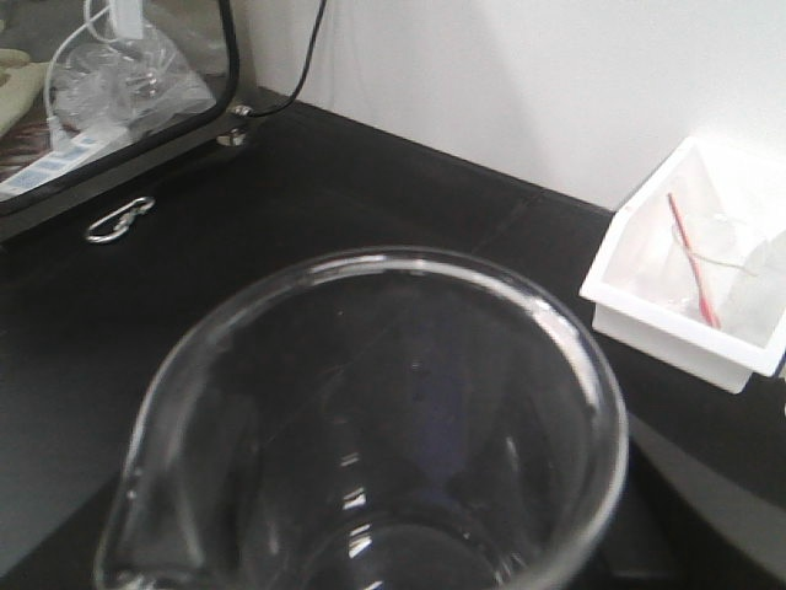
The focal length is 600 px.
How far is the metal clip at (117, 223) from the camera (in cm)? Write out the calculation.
Actual size ≈ 8.9 cm
Endpoints: (88, 240), (154, 202)
Size in pixels = √((154 - 88)² + (240 - 202)²) = 76 px
Depth = focal length × actual size / size in pixels = 600 × 8.9 / 76 = 70.3 cm
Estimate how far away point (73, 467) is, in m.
0.465
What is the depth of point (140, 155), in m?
0.729
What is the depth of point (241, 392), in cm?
10.4
